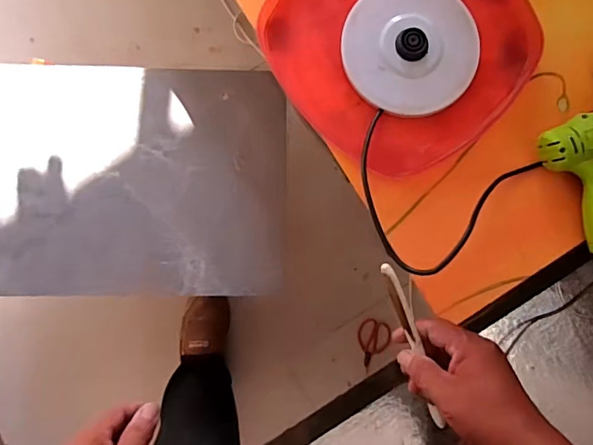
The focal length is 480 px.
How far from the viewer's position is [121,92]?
0.785m

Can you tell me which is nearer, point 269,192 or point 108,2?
point 269,192

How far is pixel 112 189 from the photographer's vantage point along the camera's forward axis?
77.9 centimetres

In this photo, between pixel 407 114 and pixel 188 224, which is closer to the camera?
pixel 407 114

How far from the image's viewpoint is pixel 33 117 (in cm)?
79.8

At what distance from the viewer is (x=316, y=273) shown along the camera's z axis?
2.774 ft

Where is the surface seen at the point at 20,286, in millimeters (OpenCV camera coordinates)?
(-420, 97, 803)

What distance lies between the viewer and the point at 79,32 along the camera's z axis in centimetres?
112.0

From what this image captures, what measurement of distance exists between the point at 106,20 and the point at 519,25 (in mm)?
932

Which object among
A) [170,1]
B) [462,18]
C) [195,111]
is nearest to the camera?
[462,18]

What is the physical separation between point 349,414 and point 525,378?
0.406 meters

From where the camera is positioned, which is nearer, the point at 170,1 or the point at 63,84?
the point at 63,84

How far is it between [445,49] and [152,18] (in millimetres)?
805

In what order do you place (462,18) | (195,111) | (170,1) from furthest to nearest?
(170,1) > (195,111) > (462,18)

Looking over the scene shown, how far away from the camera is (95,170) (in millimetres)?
786

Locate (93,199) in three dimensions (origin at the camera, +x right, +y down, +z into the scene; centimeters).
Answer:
(-31.1, -3.7, 79.0)

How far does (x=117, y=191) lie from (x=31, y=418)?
0.680 metres

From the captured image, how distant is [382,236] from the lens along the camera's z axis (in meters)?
0.505

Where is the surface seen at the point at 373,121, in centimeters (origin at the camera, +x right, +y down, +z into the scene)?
(8.9, -11.6, 53.8)

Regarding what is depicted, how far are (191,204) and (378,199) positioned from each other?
1.160ft

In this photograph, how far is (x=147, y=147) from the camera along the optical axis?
782mm

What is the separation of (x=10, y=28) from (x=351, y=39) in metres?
0.915

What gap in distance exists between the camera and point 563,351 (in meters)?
1.054
